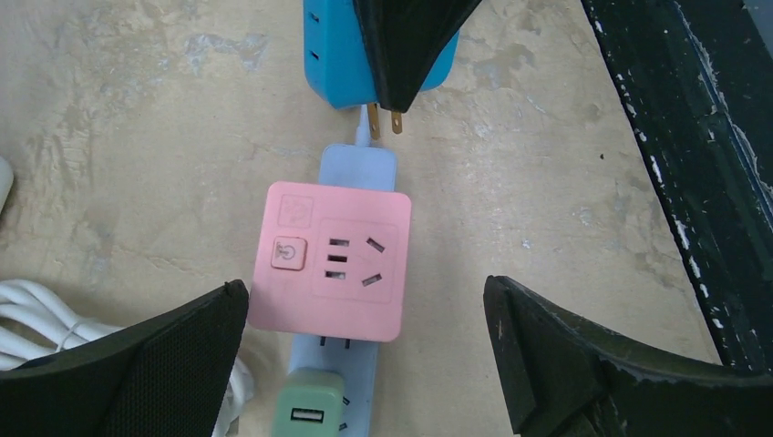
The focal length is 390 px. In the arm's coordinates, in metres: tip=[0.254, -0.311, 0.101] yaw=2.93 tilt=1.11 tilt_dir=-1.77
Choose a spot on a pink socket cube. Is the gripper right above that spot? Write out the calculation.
Pink socket cube: pixel (331, 261)
Spot straight below the gripper: (371, 286)
Error right in the image ≈ -0.016 m
Error up in the image ≈ 0.009 m
Image right, in the arm's axes = (cos(yaw), sin(yaw)) = (cos(2.93), sin(2.93)) = (-0.978, 0.210)
Image up, in the arm's axes = (-sin(yaw), cos(yaw)) = (-0.210, -0.978)
Move = error right × image right + error up × image up = -0.016 × (-0.978, 0.210) + 0.009 × (-0.210, -0.978) = (0.014, -0.012) m
Target = tip + move = (0.254, -0.311) + (0.014, -0.012) = (0.268, -0.323) m
Distance to move = √(0.014² + (-0.012)²) = 0.018 m
Lined up (within 0.02 m)? 0.018 < 0.02, so yes
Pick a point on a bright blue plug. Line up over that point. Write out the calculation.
Bright blue plug: pixel (336, 67)
Spot straight below the gripper: (371, 286)
Error right in the image ≈ -0.013 m
Error up in the image ≈ 0.074 m
Image right, in the arm's axes = (cos(yaw), sin(yaw)) = (cos(2.93), sin(2.93)) = (-0.978, 0.210)
Image up, in the arm's axes = (-sin(yaw), cos(yaw)) = (-0.210, -0.978)
Move = error right × image right + error up × image up = -0.013 × (-0.978, 0.210) + 0.074 × (-0.210, -0.978) = (-0.003, -0.075) m
Target = tip + move = (0.254, -0.311) + (-0.003, -0.075) = (0.251, -0.386) m
Distance to move = √((-0.003)² + (-0.075)²) = 0.075 m
Lined up to begin with (within 0.02 m)? 0.075 ≥ 0.02, so no
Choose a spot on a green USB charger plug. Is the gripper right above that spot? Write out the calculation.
Green USB charger plug: pixel (310, 402)
Spot straight below the gripper: (371, 286)
Error right in the image ≈ -0.024 m
Error up in the image ≈ -0.044 m
Image right, in the arm's axes = (cos(yaw), sin(yaw)) = (cos(2.93), sin(2.93)) = (-0.978, 0.210)
Image up, in the arm's axes = (-sin(yaw), cos(yaw)) = (-0.210, -0.978)
Move = error right × image right + error up × image up = -0.024 × (-0.978, 0.210) + (-0.044) × (-0.210, -0.978) = (0.033, 0.038) m
Target = tip + move = (0.254, -0.311) + (0.033, 0.038) = (0.287, -0.273) m
Distance to move = √(0.033² + 0.038²) = 0.050 m
Lined up (within 0.02 m)? 0.050 ≥ 0.02, so no
